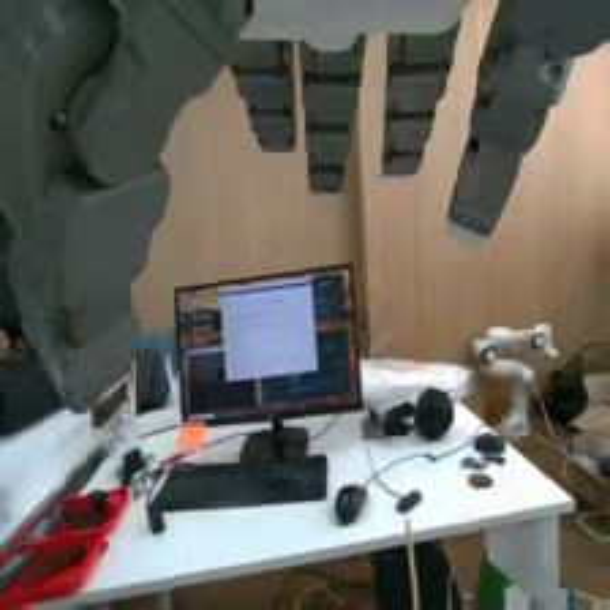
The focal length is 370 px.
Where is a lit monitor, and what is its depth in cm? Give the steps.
Pixel: (270, 347)
Endpoints: (180, 372), (359, 358)
Size in pixels = √((359 - 180)² + (372 - 358)²) = 180 px
True size ≈ 53.0 cm
Distance = focal length · true size / size in pixels = 370 · 53.0 / 180 = 108.9 cm
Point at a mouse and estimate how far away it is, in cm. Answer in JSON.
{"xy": [349, 505], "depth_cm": 79.6}
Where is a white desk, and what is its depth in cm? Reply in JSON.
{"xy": [260, 546], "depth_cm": 76.2}
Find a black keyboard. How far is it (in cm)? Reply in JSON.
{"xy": [246, 483], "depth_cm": 94.1}
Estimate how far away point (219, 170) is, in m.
2.59
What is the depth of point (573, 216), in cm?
270.1
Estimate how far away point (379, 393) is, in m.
1.13
